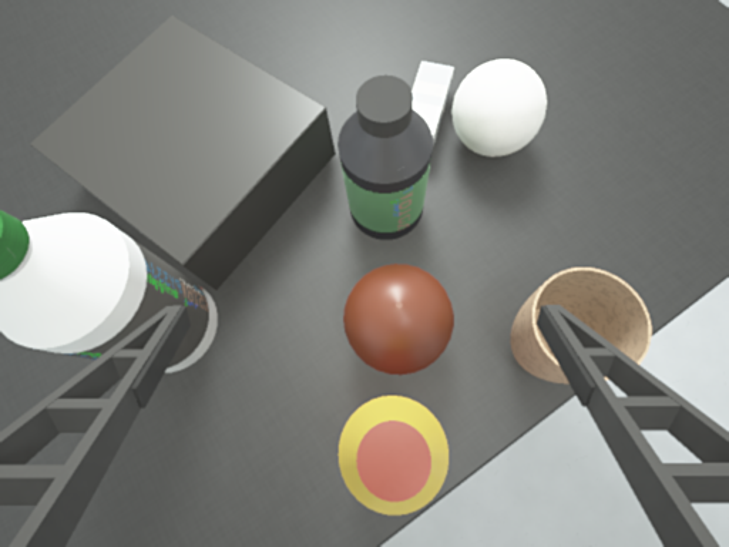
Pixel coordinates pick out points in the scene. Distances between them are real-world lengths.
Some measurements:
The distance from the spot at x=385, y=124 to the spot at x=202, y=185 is 14 cm.
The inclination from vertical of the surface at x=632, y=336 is 1 deg.
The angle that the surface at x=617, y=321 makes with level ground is 87 deg.
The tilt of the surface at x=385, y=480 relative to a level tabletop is 0 deg.
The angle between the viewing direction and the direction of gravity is 19 deg.
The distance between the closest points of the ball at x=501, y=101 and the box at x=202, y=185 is 9 cm.
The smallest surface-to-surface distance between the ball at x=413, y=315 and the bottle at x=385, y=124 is 3 cm.
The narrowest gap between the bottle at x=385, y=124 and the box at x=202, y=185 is 3 cm.
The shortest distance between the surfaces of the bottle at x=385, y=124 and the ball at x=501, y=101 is 4 cm.
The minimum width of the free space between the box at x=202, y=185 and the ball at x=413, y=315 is 9 cm.
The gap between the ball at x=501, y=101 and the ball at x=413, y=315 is 11 cm.
